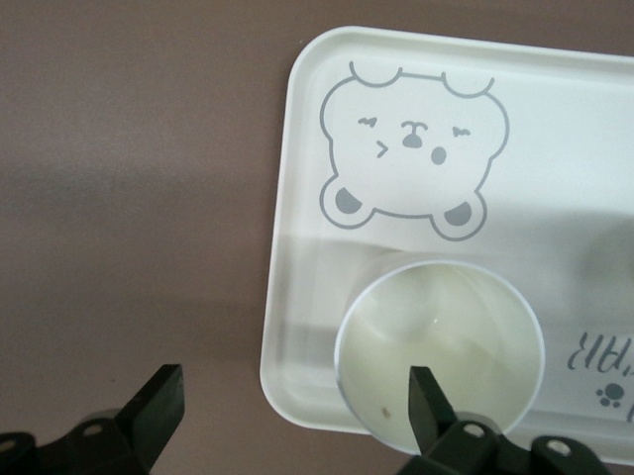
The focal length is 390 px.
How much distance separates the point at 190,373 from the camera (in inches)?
9.23

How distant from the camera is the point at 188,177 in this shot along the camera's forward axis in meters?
0.220

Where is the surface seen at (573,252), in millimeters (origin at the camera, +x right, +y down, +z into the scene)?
(144, 6, 217)

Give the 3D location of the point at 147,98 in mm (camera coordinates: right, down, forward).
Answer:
(-98, -81, 215)

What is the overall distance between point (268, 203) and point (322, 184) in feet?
0.107

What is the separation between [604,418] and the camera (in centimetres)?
22.8

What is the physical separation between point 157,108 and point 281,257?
0.361 feet

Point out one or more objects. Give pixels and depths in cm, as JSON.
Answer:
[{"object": "tray", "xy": [594, 148], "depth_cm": 20.9}]

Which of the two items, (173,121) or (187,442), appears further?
(187,442)

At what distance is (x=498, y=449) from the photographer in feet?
0.327

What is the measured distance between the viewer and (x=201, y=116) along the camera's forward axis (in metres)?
0.215

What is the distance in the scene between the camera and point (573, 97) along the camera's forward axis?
0.206 meters

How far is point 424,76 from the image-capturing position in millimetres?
206

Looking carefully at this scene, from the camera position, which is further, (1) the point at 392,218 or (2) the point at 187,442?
(2) the point at 187,442

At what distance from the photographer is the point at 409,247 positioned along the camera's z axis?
21.8cm

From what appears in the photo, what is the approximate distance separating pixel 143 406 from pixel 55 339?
15.8 centimetres

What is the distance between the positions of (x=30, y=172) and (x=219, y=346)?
15.1 cm
